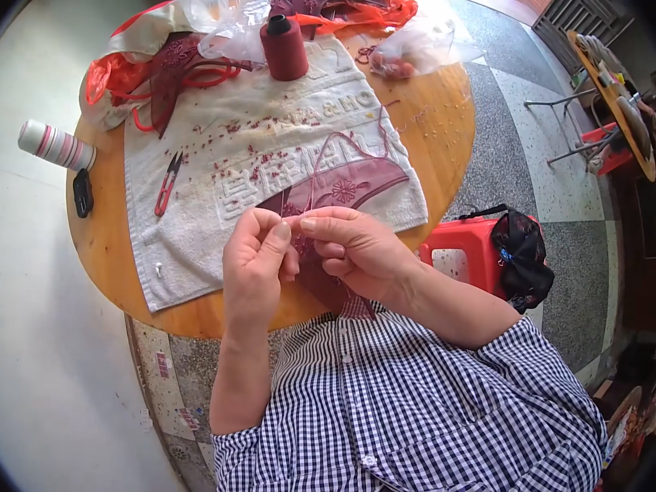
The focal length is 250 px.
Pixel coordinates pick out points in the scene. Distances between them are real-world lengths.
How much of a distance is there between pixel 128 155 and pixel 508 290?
898 mm

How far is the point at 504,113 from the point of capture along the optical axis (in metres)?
1.089

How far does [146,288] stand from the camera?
313 millimetres

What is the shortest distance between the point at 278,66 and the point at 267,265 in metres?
0.308

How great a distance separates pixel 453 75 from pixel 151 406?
180.7 centimetres

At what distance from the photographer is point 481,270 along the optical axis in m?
0.594

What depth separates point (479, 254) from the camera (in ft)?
1.971

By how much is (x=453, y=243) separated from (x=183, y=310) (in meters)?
0.745

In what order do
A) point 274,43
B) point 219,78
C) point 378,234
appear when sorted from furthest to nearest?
point 219,78 → point 274,43 → point 378,234

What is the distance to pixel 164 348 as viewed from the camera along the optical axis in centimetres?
96.7

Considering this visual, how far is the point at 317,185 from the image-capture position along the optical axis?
0.319m

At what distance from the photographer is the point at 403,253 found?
21.8 cm

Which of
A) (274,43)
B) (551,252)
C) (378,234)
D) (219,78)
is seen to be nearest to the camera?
(378,234)

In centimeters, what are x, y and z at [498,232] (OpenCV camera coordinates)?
(45.4, -3.6, 56.3)

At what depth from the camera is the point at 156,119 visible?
31.6cm

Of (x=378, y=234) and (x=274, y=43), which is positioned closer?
(x=378, y=234)

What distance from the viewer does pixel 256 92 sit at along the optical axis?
1.084ft

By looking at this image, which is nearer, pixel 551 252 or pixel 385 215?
pixel 385 215

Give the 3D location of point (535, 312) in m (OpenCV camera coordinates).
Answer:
(1.198, 0.378, 1.051)

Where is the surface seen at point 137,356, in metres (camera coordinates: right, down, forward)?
(-1.005, 0.583, 0.960)

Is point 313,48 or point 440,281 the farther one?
point 313,48

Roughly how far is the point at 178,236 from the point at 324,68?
33.7 centimetres

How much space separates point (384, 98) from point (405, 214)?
19.1 cm
